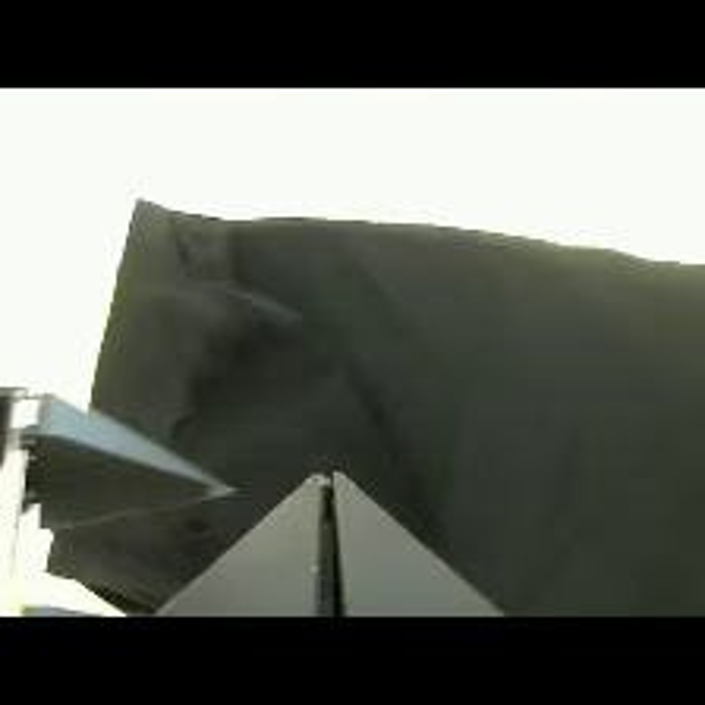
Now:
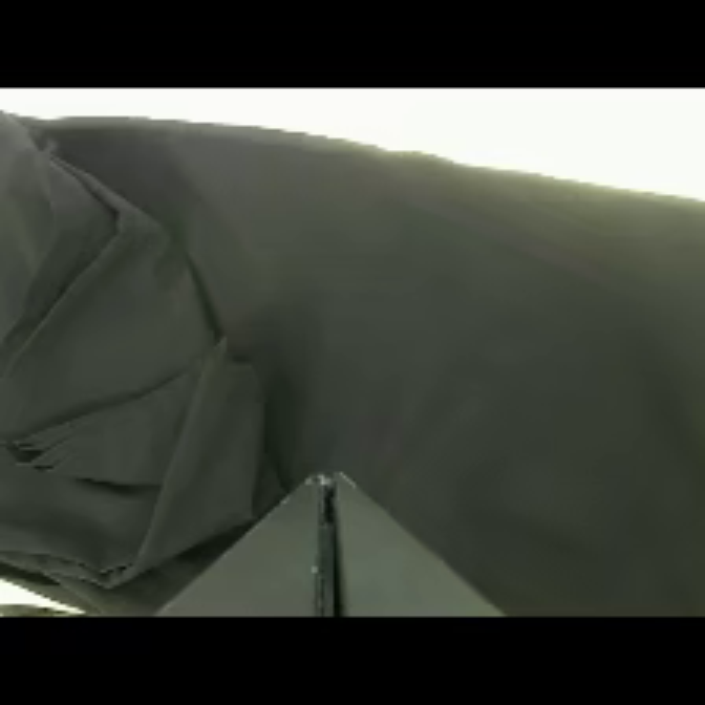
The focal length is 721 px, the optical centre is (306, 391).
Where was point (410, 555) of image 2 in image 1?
on the gripper
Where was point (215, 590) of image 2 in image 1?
on the gripper
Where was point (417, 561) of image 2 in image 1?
on the gripper
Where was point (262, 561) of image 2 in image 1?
on the gripper
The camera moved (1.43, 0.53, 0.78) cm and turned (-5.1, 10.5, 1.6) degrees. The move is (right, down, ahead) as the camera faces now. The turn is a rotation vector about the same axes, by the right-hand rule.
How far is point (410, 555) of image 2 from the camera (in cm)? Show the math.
In image 1: it moves with the camera, so can't triangulate
Depth by eye ≈ 12.1 cm
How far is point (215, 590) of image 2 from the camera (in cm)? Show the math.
In image 1: it moves with the camera, so can't triangulate
Depth by eye ≈ 10.9 cm
